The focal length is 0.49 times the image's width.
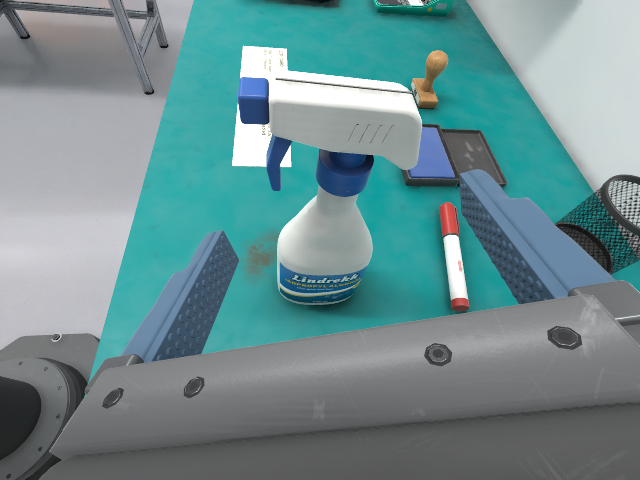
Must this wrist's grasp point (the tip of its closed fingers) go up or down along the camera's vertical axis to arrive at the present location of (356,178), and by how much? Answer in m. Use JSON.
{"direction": "up", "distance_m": 0.026}

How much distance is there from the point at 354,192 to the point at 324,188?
18 mm

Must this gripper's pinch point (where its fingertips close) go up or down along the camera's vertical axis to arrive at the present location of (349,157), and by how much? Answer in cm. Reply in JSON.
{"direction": "up", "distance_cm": 3.6}

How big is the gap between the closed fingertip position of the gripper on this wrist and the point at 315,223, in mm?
75

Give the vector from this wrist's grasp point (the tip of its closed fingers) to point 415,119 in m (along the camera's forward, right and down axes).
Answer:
(0.004, 0.038, -0.050)

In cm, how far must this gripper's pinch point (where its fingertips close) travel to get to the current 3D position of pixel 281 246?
11.5

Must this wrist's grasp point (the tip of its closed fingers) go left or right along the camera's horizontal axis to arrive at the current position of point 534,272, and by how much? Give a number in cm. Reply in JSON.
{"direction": "right", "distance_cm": 4.8}

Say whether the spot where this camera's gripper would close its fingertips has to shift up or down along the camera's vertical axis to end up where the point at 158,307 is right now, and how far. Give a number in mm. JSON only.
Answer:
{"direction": "down", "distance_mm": 34}

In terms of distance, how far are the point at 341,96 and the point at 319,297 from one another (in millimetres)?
199

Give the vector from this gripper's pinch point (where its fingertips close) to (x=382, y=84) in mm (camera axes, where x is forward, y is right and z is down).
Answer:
(7, 23, -68)

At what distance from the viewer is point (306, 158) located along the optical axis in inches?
17.26

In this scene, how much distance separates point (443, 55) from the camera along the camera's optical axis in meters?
0.475

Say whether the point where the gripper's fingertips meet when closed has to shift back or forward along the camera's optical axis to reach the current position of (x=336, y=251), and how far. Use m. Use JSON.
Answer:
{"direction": "forward", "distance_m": 0.093}

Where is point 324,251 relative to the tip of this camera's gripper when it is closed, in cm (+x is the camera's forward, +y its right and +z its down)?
(9.2, -0.5, 1.8)

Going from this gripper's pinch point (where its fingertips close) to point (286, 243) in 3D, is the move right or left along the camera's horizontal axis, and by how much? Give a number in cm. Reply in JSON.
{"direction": "left", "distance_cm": 3.5}

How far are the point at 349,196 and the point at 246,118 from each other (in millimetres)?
75

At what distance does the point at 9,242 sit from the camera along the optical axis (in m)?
1.121

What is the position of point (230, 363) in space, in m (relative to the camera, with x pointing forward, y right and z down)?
(0.071, -0.020, 0.027)

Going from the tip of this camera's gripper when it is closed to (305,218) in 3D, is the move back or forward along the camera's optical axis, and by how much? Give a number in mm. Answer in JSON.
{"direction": "forward", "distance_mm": 81}

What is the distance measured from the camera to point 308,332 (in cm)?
31.4
